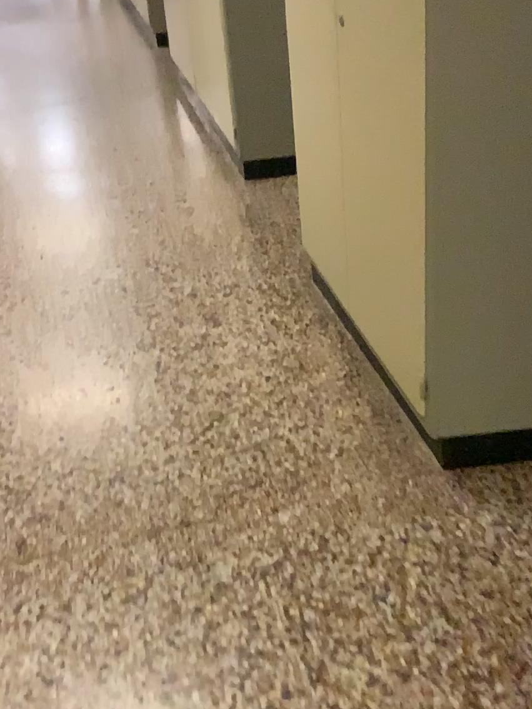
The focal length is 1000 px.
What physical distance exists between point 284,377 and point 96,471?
0.64 meters

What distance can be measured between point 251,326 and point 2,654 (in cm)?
151

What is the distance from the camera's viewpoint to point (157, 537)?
2.28 m

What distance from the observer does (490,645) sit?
73.6 inches

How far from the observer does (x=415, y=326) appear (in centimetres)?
228

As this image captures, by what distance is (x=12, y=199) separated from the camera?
15.5 feet

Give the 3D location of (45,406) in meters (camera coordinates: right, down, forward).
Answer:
(-0.64, 0.15, 2.89)

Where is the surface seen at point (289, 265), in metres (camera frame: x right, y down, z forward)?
(0.08, -0.32, 3.67)

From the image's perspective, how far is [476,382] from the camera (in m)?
2.26

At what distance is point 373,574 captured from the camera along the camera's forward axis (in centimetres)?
209

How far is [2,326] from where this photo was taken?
3.43 m

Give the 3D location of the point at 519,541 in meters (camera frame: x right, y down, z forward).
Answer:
(0.55, 0.41, 2.14)

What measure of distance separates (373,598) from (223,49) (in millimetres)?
3034

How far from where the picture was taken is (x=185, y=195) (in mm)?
4497

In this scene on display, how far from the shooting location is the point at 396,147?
7.44 ft

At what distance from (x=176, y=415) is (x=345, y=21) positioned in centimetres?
111
